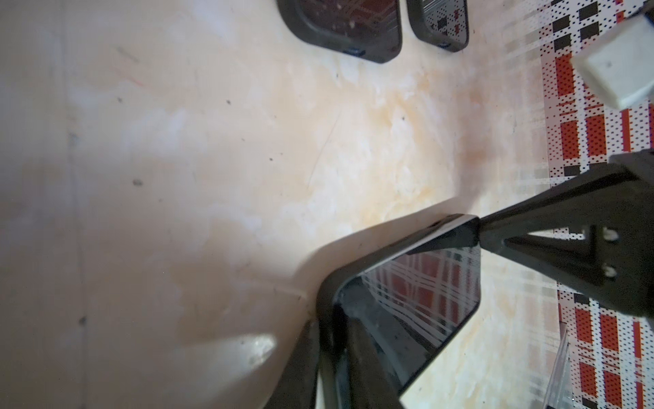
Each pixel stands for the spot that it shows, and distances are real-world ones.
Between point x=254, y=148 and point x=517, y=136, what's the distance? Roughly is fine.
About 36 cm, straight-line.
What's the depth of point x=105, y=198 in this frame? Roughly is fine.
6 cm, roughly.
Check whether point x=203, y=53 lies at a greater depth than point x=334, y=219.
no
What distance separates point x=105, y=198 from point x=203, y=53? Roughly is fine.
approx 5 cm
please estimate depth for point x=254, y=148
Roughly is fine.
Close to 8 cm.
